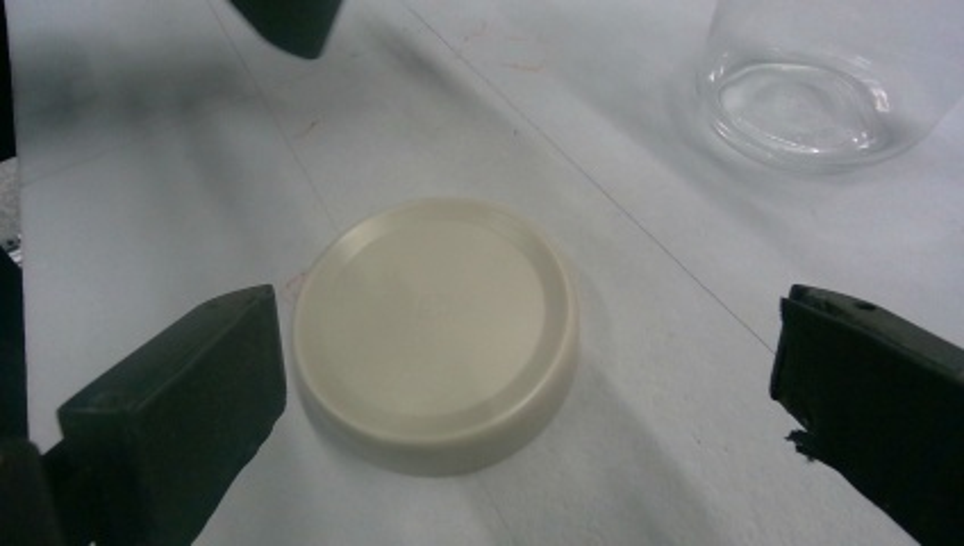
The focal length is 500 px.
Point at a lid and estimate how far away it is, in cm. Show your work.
Pixel: (439, 331)
Endpoints: (292, 336), (578, 336)
Span in pixels = 578 - 292 = 286 px
Actual span: about 7.9 cm
Distance from the camera = focal length * actual span / span in pixels = 500 * 7.9 / 286 = 13.8 cm
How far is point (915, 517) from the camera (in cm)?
6.4
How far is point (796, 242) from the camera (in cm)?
16.6
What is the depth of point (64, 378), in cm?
15.5
